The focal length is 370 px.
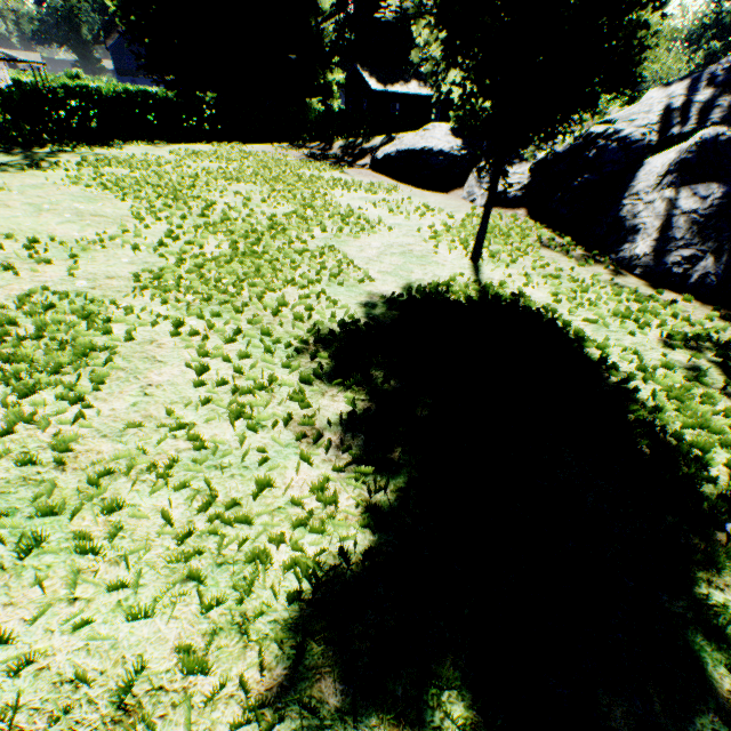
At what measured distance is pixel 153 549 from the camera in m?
1.67

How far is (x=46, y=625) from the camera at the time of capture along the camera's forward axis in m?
1.36

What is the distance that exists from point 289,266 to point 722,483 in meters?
4.39

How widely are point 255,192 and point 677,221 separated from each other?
7.32 m

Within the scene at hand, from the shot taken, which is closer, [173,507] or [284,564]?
[284,564]

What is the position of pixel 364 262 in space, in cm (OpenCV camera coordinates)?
(-1, -141, 499)

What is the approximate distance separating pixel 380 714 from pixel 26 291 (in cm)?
445

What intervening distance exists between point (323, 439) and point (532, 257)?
4.87 m

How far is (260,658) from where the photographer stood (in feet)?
4.48

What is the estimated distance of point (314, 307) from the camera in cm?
381

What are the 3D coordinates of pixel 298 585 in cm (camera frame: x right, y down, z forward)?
(-30, 98, 164)

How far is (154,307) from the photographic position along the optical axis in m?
3.56

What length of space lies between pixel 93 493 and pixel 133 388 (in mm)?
914

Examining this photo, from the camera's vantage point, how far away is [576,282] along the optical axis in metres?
4.95

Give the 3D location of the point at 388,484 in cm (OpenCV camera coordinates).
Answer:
(14, 69, 212)

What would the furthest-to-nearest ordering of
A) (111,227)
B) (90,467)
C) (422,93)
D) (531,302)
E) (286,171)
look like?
(422,93) → (286,171) → (111,227) → (531,302) → (90,467)

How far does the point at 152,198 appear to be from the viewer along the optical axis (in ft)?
21.7

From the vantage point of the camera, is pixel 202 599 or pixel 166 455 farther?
pixel 166 455

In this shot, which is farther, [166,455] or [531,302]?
[531,302]

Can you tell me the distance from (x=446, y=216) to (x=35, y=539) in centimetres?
760

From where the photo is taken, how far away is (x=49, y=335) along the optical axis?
2.99 metres

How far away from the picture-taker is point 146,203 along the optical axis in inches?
256

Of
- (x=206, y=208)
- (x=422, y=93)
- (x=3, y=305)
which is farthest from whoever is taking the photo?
(x=422, y=93)
